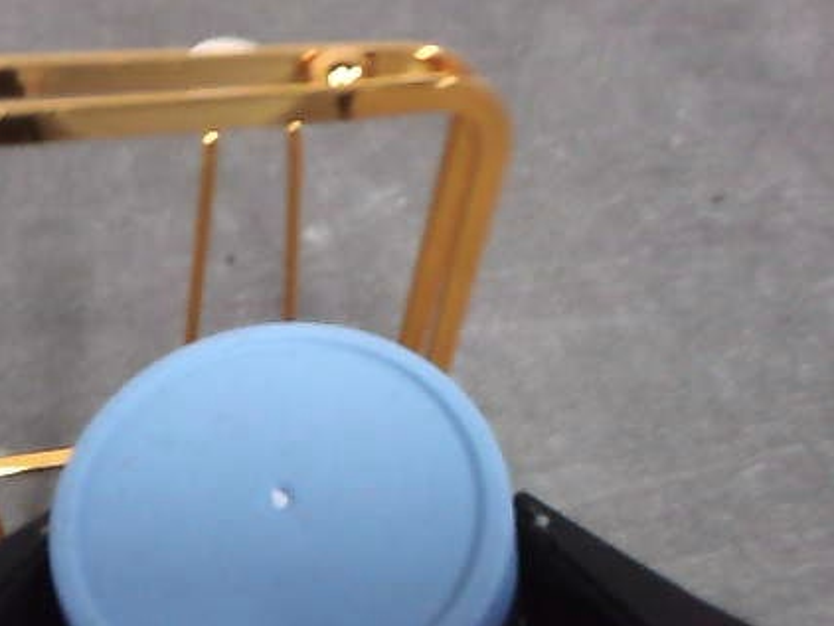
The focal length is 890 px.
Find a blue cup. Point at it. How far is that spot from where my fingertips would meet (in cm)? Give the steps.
Where the fingertips would meet: at (294, 527), depth: about 13.3 cm
Blue cup: at (283, 532), depth: about 10.0 cm
Forward = object depth - fingertip depth = 10.0 - 13.3 = -3.3 cm
Right of the fingertips: about -0.1 cm
Down from the fingertips: about -0.6 cm
Straight-line distance = sqrt(forward^2 + right^2 + down^2) = sqrt((-3.3)^2 + (-0.1)^2 + (-0.6)^2) = 3.4 cm
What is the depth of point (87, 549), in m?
0.10
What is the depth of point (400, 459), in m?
0.10
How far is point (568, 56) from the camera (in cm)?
49.7
